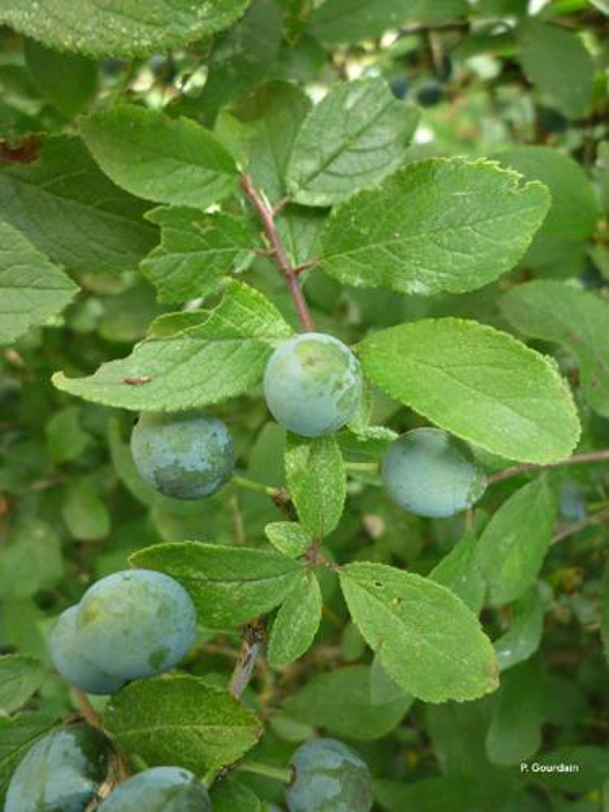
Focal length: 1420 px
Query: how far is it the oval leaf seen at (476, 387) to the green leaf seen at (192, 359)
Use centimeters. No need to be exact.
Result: 4 cm
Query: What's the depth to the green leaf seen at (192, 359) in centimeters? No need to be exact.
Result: 19 cm
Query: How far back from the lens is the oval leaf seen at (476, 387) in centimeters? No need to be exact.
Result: 18 cm
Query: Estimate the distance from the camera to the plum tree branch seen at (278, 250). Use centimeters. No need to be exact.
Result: 22 cm
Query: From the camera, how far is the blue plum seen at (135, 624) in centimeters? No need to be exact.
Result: 18 cm
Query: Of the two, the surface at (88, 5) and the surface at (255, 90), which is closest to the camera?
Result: the surface at (88, 5)
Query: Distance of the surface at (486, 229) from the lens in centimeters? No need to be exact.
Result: 19 cm
